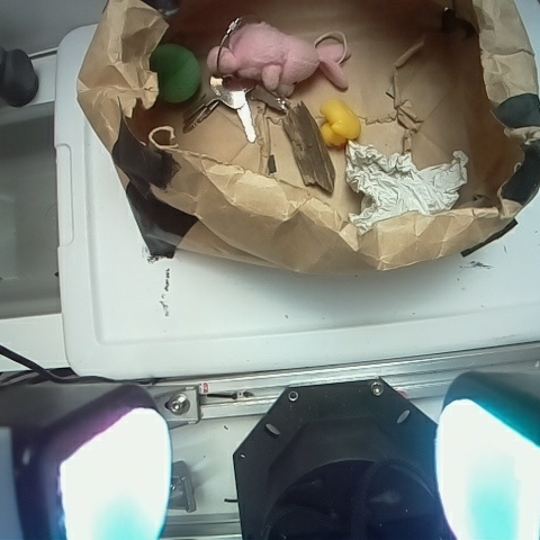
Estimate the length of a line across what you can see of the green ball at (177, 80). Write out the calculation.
Actual span ≈ 4.2 cm
Edge pixels: (170, 44), (182, 103)
Span in pixels = √((182 - 170)² + (103 - 44)²) = 60 px
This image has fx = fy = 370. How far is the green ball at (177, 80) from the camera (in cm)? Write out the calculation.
Distance from the camera = focal length · actual span / span in pixels = 370 · 4.2 / 60 = 25.9 cm
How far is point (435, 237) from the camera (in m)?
0.19
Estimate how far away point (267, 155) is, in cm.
28.8
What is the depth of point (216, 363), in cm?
28.2
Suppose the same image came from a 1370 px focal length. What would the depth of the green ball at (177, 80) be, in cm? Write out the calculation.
Distance from the camera = focal length · actual span / span in pixels = 1370 · 4.2 / 60 = 95.9 cm
